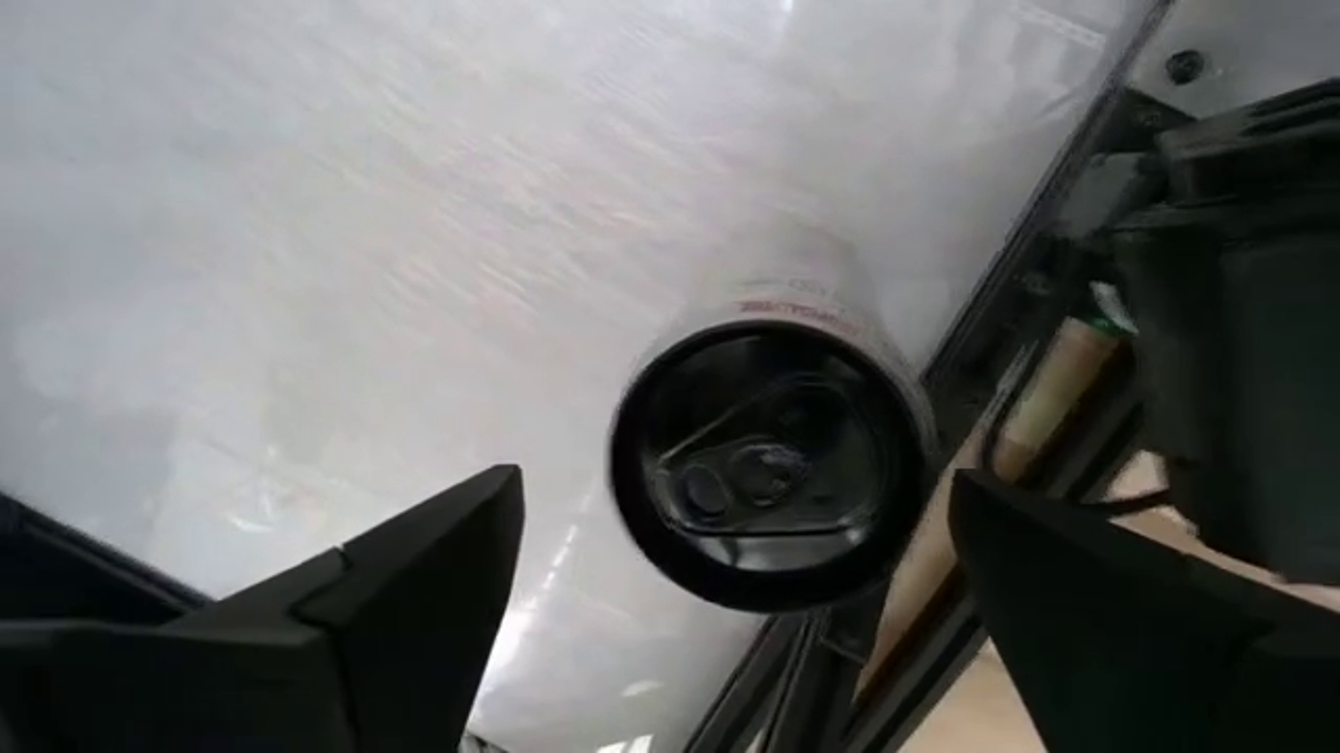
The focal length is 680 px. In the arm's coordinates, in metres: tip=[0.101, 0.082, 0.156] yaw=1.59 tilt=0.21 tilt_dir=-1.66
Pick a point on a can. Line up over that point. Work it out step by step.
Can: pixel (775, 429)
Where the gripper would land: (747, 472)
Gap right in the image ≈ 0.004 m
Gap up in the image ≈ 0.008 m
Image right, in the arm's axes = (cos(yaw), sin(yaw)) = (cos(1.59), sin(1.59)) = (-0.019, 1.000)
Image up, in the arm's axes = (-sin(yaw), cos(yaw)) = (-1.000, -0.019)
Move = gap right · image right + gap up · image up = 0.004 · (-0.019, 1.000) + 0.008 · (-1.000, -0.019) = (-0.008, 0.004) m
New position = tip + move = (0.101, 0.082) + (-0.008, 0.004) = (0.093, 0.086) m
Length of the move = √((-0.008)² + 0.004²) = 0.009 m
Lined up already (within 0.02 m)? 0.009 < 0.02, so yes
